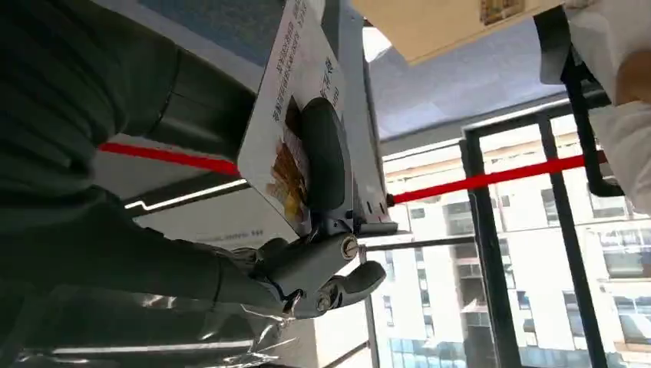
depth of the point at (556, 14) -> 662 millimeters
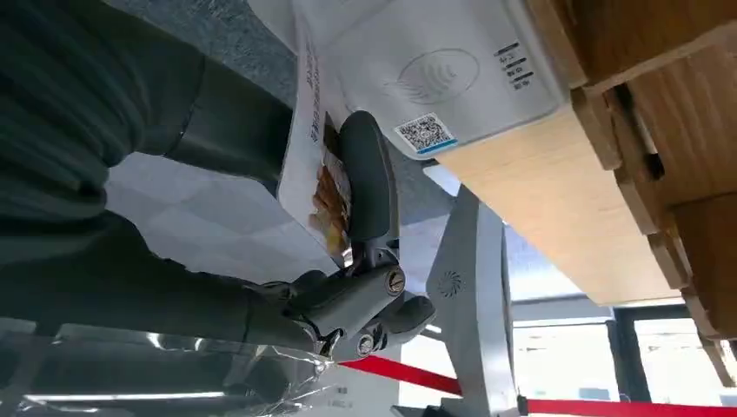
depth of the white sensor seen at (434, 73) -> 145 millimeters
